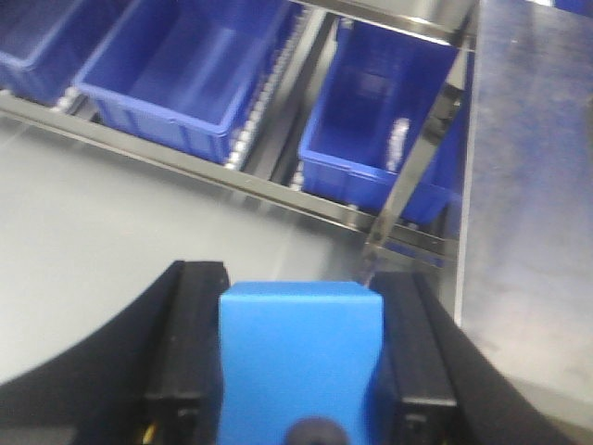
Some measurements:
closest between point x=42, y=143 and the sky-blue block near x=298, y=362 ... the sky-blue block near x=298, y=362
closest between point x=137, y=258 and point x=285, y=290 ... point x=285, y=290
closest between point x=87, y=345 and point x=133, y=220 ... point x=87, y=345
point x=120, y=81 distance from viewpoint ... 107.5 centimeters
the sky-blue block near x=298, y=362 → point x=42, y=143 length ... 134.0 centimeters
point x=85, y=263 camera depth ... 110.9 centimeters
point x=120, y=81 / point x=85, y=263 distance ... 44.3 centimeters
